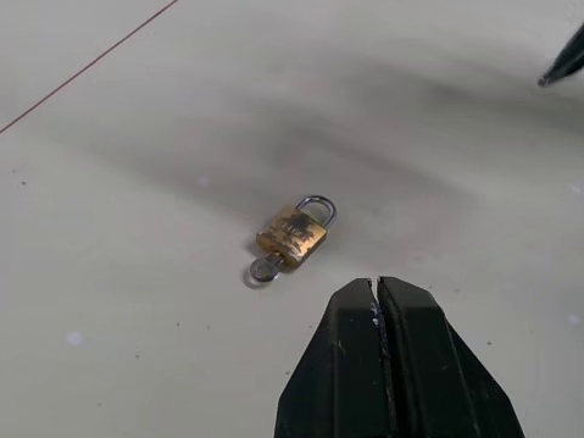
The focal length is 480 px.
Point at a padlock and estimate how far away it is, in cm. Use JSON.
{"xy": [290, 237], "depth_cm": 20.3}
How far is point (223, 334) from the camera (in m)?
0.18
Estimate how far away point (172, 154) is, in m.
0.23
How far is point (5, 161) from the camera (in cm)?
20.6
